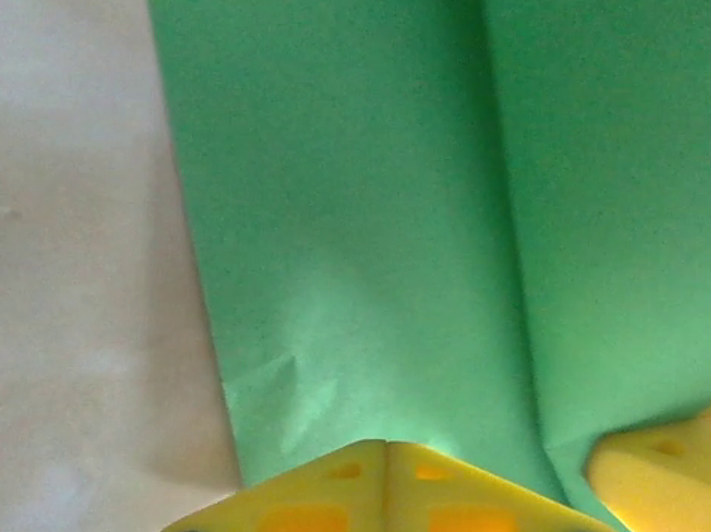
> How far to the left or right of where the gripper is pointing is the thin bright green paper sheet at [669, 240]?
right 0.047 m
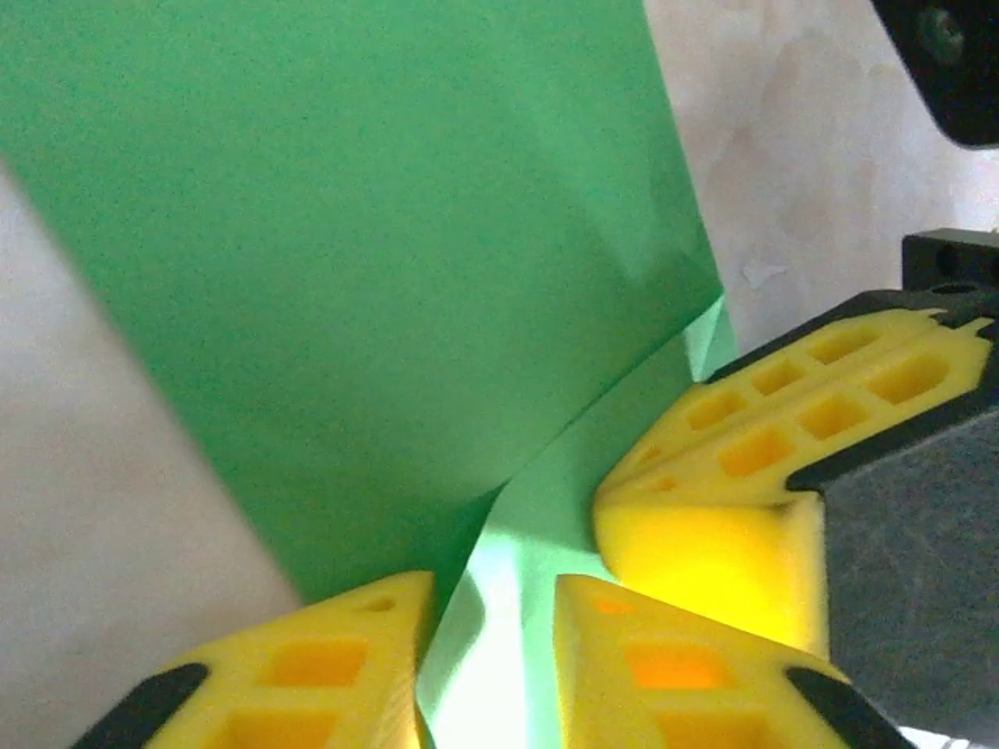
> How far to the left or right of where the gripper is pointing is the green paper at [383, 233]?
left 0.016 m
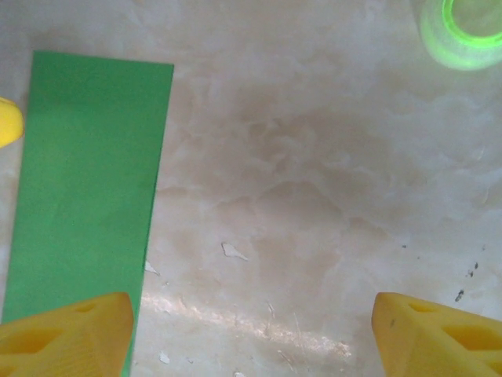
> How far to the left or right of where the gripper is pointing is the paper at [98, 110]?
left 0.093 m
